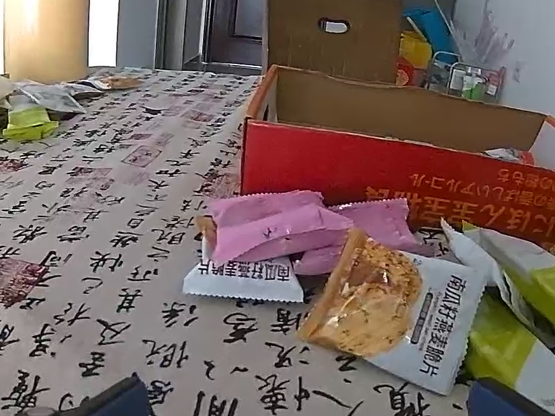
### When the wrist drifts right in the image from above the white packet at pixel (x=250, y=280), is it going away from or toward the oat-crisp packet at pixel (x=392, y=308)?
Toward.

### If the robot shifts sideways to the camera's right, does it go away from or toward the oat-crisp packet at pixel (x=392, y=308)?
Toward.

